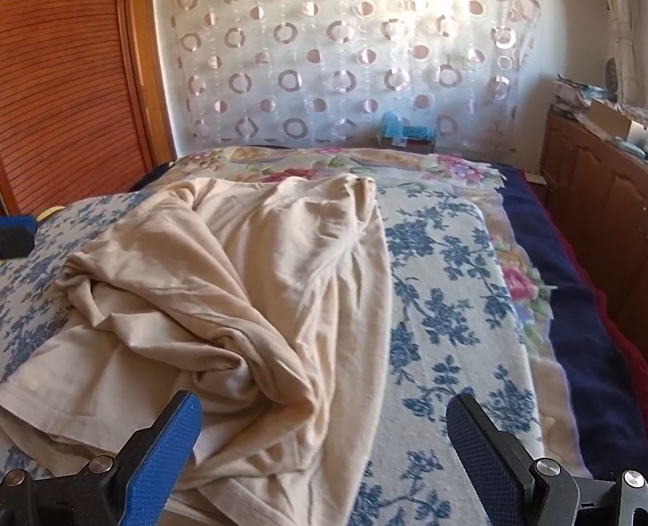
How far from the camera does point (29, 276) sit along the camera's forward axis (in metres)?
0.322

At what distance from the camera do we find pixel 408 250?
303mm

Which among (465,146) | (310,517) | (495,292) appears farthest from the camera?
(465,146)

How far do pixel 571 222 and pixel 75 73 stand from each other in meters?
2.259

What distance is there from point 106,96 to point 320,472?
1.387m

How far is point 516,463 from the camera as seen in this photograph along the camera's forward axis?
0.064 m

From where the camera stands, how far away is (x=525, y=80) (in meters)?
1.559

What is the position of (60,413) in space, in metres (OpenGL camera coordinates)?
(-0.161, -0.086, -0.146)

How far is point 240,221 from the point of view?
0.327m

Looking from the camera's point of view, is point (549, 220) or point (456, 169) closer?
point (549, 220)

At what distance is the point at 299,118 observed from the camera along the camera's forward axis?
6.599ft

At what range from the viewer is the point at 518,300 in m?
0.629

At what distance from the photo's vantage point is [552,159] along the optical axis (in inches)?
64.86

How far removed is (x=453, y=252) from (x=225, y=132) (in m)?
2.181

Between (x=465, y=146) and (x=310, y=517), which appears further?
(x=465, y=146)

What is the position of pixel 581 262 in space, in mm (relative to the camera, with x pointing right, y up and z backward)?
(1249, 44, -1318)

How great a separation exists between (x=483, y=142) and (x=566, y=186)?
0.578 meters
